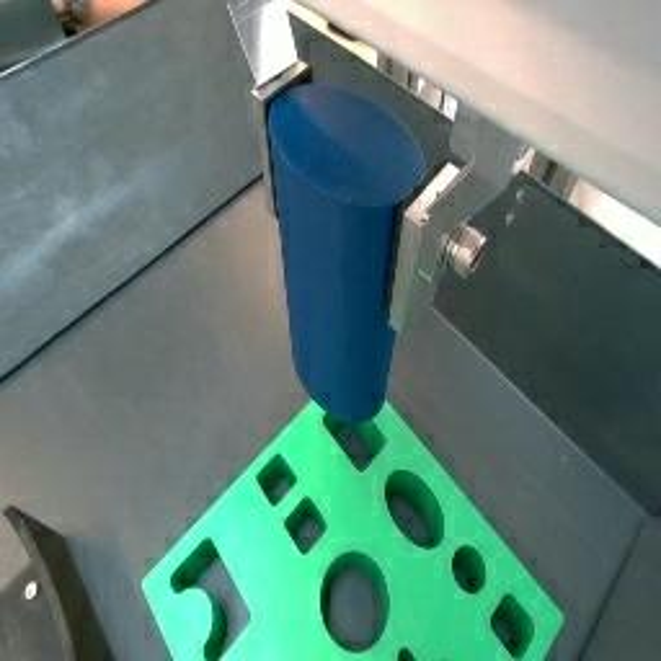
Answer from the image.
[INFO] distance from camera to point (404, 189): 11.5 cm.
[INFO] 3D distance between point (313, 274) and point (308, 445): 24.2 cm.
[INFO] point (308, 445) vs point (313, 274) farther: Point (308, 445).
